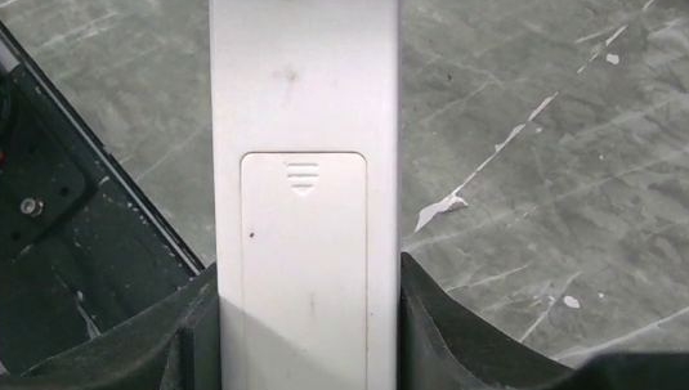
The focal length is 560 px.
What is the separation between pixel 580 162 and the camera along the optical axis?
0.311m

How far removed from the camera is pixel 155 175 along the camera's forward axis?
34.9 cm

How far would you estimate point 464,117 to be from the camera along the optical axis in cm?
32.7

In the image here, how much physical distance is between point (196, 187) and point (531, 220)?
0.197 m

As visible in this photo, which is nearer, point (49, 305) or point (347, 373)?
point (347, 373)

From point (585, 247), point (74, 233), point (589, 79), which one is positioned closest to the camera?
point (585, 247)

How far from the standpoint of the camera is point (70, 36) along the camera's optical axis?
38.5cm

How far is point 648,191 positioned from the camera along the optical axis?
0.989 feet

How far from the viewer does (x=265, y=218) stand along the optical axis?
0.105 metres

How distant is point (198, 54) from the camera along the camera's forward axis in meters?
0.365

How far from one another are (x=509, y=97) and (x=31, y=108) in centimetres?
30.8

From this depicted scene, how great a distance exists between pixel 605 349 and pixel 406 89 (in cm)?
17.9

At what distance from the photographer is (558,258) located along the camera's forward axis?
0.985ft

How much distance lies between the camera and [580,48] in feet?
1.072

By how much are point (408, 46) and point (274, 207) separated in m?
0.262

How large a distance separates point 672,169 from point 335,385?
26.9cm

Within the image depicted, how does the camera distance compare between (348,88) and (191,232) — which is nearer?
(348,88)

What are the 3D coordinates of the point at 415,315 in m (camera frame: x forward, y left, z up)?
(0.097, -0.012, -0.021)

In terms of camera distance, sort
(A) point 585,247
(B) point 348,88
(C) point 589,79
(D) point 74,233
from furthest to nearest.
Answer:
(D) point 74,233
(C) point 589,79
(A) point 585,247
(B) point 348,88

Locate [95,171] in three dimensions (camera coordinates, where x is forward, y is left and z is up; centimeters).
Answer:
(35.3, 15.8, 1.5)

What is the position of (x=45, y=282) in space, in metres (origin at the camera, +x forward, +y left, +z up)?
(0.335, 0.181, -0.053)

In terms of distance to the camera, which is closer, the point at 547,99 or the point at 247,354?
the point at 247,354

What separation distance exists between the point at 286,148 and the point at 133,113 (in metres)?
0.291
